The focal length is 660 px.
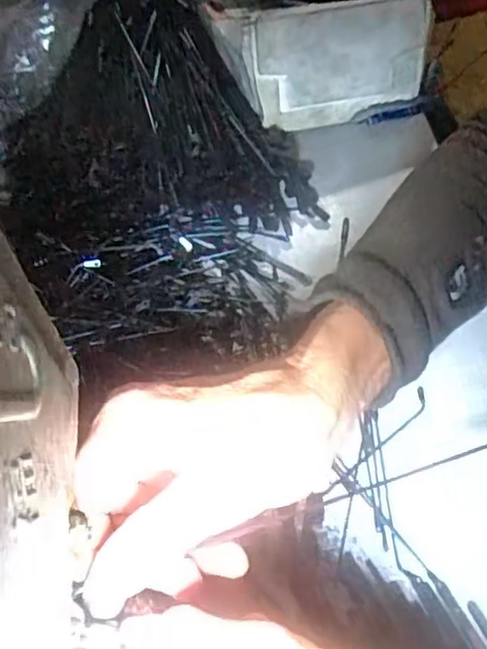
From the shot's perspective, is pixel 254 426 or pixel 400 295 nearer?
pixel 254 426

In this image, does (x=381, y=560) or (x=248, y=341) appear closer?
(x=381, y=560)

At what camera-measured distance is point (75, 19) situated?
43.3 centimetres

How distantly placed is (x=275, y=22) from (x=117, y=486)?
0.296m

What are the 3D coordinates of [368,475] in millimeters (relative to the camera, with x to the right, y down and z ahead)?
(59, 72, 309)

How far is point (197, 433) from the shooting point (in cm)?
23.4

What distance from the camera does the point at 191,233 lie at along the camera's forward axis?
1.324ft

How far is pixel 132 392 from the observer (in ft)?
0.806

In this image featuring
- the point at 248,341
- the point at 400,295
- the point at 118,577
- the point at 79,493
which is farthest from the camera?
the point at 248,341

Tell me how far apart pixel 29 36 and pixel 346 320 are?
0.307 m

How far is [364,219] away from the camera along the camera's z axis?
16.05 inches

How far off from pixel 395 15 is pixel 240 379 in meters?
0.295

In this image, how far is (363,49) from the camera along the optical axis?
0.427 m

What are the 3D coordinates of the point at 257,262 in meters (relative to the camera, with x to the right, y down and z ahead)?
(0.008, -0.036, 0.392)

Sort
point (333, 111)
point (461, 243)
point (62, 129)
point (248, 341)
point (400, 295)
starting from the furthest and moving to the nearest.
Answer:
1. point (333, 111)
2. point (62, 129)
3. point (248, 341)
4. point (461, 243)
5. point (400, 295)

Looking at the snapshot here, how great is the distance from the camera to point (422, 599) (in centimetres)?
27.6

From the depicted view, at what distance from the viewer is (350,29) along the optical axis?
41.8 cm

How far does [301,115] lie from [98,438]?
288 millimetres

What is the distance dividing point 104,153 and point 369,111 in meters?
0.183

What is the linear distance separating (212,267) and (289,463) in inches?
6.68

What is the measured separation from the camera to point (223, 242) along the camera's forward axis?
405 mm

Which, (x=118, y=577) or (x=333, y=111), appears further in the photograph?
(x=333, y=111)

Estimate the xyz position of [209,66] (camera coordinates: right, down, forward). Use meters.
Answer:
(-0.023, -0.175, 0.452)
